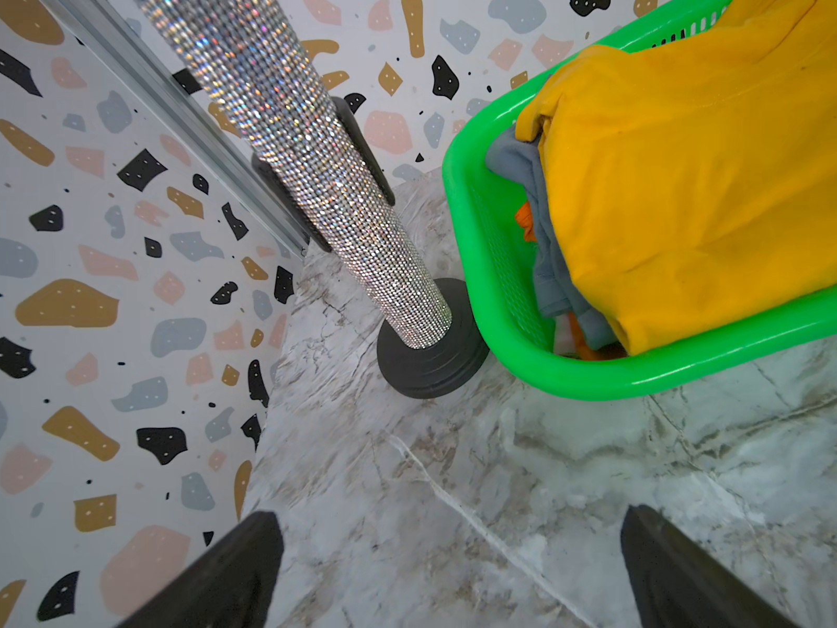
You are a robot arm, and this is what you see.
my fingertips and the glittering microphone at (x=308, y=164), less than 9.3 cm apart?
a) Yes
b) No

b

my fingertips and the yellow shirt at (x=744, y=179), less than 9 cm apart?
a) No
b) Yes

a

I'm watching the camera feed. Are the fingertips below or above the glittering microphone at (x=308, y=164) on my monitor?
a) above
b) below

b

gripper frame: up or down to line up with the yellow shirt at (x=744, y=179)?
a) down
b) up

b

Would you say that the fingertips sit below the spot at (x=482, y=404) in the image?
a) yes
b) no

a

